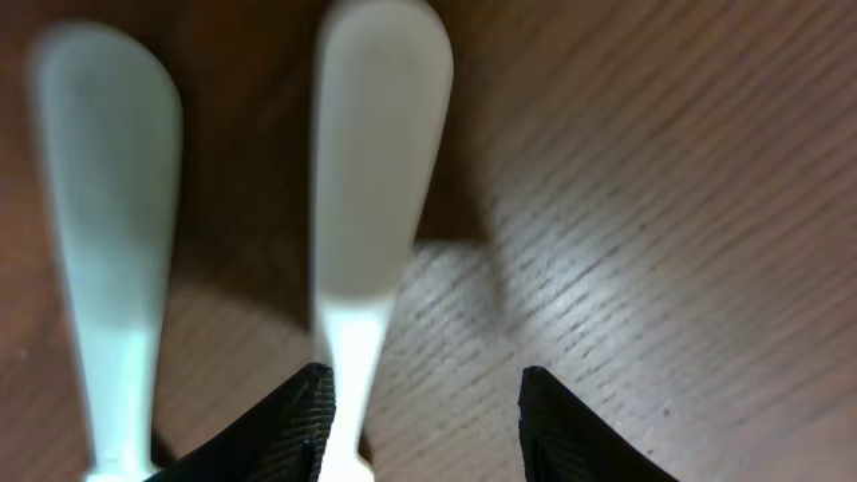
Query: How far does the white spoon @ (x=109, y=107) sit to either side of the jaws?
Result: Should be 2.3 inches left.
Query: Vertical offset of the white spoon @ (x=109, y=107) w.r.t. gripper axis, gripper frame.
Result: Move 2.4 inches up.
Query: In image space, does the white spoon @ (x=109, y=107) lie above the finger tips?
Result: Yes.
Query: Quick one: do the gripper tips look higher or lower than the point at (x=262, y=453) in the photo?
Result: The gripper tips are higher in the photo.
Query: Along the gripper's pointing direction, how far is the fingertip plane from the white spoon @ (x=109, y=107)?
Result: 0.4 inches or so.
